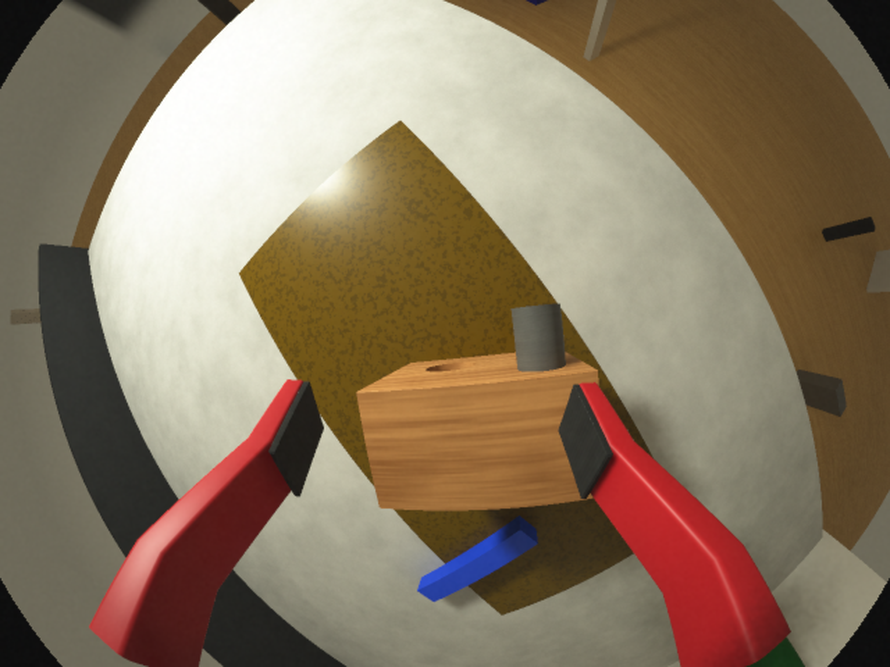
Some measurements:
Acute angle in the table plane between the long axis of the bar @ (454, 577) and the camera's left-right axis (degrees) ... 47
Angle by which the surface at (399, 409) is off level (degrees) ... 0
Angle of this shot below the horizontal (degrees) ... 80
